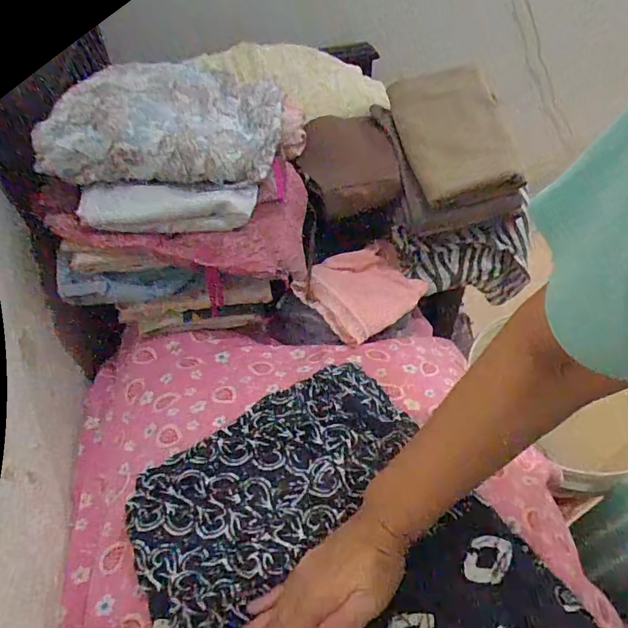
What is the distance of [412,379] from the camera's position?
0.542 m

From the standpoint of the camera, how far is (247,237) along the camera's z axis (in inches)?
20.94

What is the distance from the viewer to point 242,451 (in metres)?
0.451

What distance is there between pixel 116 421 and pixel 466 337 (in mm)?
960

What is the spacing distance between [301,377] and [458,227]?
0.300m

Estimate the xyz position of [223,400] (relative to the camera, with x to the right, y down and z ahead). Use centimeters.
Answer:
(-10.2, 9.7, 52.8)

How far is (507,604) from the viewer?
1.114 feet

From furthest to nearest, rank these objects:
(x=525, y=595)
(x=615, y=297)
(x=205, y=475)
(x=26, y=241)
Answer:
(x=26, y=241) → (x=205, y=475) → (x=525, y=595) → (x=615, y=297)

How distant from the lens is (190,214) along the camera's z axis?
1.714 feet

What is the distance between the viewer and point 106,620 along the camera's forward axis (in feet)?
1.462

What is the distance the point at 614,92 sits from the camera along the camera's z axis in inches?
26.10

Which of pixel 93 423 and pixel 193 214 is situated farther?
pixel 93 423

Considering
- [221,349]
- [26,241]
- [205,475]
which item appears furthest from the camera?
[221,349]

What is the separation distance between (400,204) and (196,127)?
27.7cm

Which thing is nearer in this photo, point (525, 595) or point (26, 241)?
point (525, 595)

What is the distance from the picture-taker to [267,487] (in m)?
0.435

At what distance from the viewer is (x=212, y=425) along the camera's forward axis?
1.659 ft

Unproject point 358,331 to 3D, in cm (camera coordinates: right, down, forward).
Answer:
(5.6, 2.1, 59.0)

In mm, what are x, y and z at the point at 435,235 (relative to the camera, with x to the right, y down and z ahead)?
(167, -108, 648)

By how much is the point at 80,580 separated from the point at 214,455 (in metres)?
0.214

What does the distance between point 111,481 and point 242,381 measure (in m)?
0.179

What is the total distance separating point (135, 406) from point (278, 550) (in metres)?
0.264

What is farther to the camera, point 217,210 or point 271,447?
point 217,210
